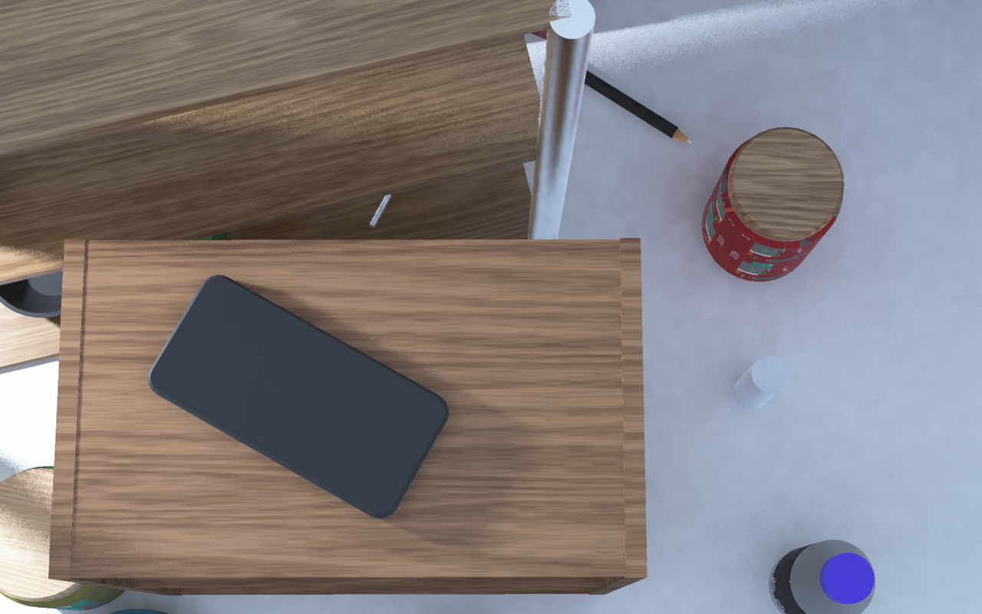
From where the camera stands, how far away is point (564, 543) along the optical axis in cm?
83.6

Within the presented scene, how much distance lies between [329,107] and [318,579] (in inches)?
10.74

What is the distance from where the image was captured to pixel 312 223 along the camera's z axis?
1.180m

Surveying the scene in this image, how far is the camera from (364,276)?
862mm

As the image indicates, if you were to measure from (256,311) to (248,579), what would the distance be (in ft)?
0.672

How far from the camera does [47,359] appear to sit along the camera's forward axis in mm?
1170

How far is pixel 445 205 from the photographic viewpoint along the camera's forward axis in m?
1.183

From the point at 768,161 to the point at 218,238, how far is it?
375 mm

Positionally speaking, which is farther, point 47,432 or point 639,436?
point 47,432

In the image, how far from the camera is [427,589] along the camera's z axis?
3.706 ft

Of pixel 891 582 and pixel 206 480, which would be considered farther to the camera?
pixel 891 582

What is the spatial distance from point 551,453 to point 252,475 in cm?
14.9

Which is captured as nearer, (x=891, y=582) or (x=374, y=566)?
(x=374, y=566)

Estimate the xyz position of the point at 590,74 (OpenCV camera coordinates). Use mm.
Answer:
(70, -165, 1202)

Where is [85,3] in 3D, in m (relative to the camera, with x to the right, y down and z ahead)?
(-0.182, -0.136, 0.760)

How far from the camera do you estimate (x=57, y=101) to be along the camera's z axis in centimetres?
75.1

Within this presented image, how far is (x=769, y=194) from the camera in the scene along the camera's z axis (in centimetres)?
106.3
